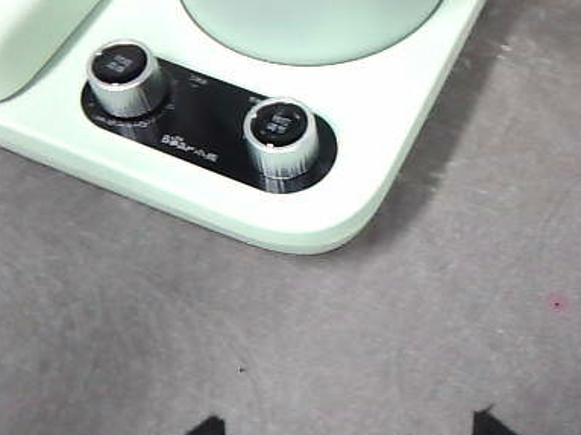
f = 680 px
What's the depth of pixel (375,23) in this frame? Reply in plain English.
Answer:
The range from the camera to pixel (375,23) is 34.3cm.
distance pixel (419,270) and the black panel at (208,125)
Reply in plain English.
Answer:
The estimated distance from the black panel at (208,125) to pixel (419,270) is 13.0cm.
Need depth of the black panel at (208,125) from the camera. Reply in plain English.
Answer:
Measured from the camera, the black panel at (208,125) is 34.3cm away.
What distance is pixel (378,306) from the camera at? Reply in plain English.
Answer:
Pixel (378,306) is at a depth of 34.4cm.
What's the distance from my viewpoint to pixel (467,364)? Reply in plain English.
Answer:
Looking through the camera, pixel (467,364) is about 32.3cm away.
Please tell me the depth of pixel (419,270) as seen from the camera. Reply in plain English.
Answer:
The camera sees pixel (419,270) at a depth of 35.3cm.
